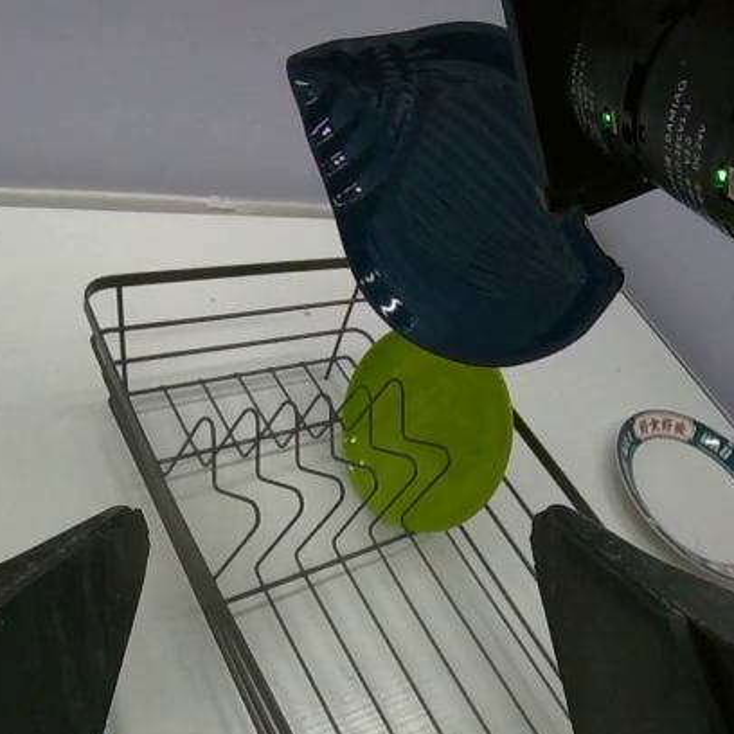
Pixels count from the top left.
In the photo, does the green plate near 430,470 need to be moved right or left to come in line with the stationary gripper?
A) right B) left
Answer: B
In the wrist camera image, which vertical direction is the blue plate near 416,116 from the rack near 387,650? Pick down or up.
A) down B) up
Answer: B
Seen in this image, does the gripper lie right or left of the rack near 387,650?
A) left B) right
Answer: A
